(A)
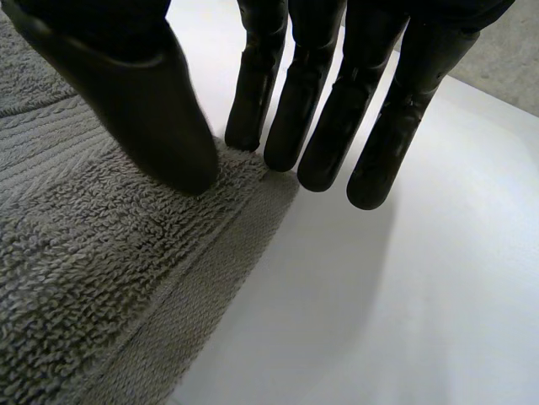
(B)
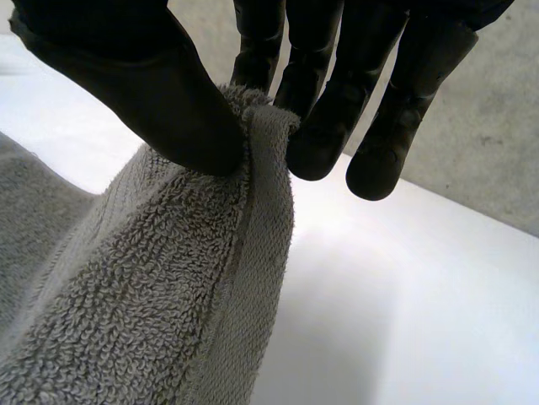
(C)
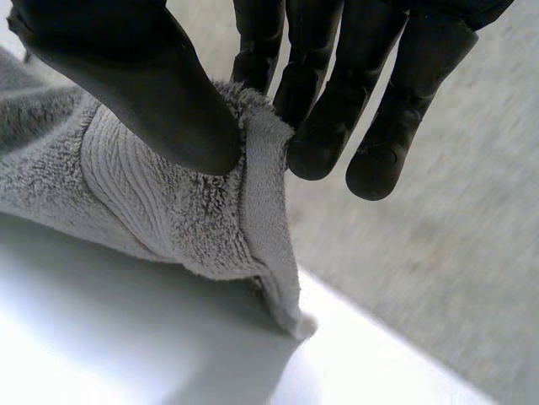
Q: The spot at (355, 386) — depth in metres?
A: 0.337 m
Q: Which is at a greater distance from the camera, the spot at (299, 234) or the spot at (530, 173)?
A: The spot at (299, 234)
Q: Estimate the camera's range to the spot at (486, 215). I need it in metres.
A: 0.457 m
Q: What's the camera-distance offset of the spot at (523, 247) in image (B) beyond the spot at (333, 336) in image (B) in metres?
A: 0.212 m
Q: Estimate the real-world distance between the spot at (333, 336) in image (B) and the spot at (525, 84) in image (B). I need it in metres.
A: 0.459 m
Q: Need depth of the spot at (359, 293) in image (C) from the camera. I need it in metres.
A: 0.530 m
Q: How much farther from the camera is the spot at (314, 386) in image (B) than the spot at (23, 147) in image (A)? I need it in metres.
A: 0.086 m
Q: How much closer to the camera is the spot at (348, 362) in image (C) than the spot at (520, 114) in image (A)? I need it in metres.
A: 0.056 m
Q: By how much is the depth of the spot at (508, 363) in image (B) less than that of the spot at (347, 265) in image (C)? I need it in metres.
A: 0.286 m
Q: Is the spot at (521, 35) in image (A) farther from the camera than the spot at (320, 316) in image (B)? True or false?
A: True
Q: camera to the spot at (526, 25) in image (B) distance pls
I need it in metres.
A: 0.438 m
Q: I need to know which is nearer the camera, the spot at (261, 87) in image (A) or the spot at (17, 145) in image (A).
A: The spot at (17, 145) in image (A)
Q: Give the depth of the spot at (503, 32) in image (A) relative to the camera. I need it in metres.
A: 0.435 m
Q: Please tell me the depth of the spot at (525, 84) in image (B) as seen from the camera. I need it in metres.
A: 0.456 m
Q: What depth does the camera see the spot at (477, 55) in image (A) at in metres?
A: 0.458 m
